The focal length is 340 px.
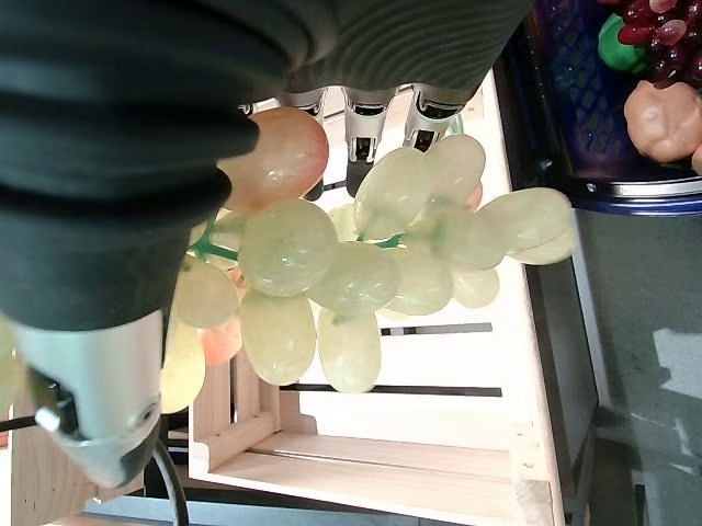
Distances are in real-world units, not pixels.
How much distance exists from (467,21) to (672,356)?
744 millimetres

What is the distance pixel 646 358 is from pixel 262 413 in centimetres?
64.0

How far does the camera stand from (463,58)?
0.277ft

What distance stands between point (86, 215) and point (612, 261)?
0.79 meters

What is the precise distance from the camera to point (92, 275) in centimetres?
4.9

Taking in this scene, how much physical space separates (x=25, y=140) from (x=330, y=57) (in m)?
0.06

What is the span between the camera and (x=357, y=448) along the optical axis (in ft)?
1.35

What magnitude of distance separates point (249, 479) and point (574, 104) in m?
0.52

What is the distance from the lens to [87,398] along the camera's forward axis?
0.193ft

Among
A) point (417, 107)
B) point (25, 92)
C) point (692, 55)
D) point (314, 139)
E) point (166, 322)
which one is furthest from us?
point (692, 55)

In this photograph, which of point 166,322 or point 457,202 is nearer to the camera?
point 166,322

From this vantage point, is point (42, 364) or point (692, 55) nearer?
point (42, 364)

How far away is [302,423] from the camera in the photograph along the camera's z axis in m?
0.49

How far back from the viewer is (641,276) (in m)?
0.60

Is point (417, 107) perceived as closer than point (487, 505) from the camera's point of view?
Yes

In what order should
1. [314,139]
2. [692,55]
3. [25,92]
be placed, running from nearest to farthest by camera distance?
1. [25,92]
2. [314,139]
3. [692,55]

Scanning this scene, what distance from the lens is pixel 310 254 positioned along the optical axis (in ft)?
0.27

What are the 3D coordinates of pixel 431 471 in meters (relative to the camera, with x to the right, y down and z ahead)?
(0.094, 0.183, 0.339)

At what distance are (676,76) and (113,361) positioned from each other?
54.7cm

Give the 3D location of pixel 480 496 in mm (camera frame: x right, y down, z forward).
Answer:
(118, 173, 284)

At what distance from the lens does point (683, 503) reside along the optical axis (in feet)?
1.83

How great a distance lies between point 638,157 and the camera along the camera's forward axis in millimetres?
395

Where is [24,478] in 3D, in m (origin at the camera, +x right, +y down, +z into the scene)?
(-0.266, 0.170, 0.302)
